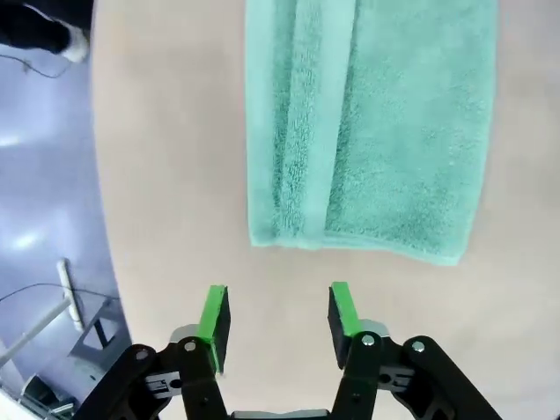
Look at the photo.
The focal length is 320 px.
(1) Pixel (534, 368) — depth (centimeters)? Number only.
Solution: 24.2
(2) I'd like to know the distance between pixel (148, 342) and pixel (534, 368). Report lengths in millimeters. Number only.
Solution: 436
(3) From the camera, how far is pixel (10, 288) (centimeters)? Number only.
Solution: 173.8
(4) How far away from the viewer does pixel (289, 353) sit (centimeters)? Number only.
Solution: 27.7
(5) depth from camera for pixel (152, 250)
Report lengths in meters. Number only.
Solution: 0.263
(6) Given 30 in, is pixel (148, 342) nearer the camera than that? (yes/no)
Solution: yes
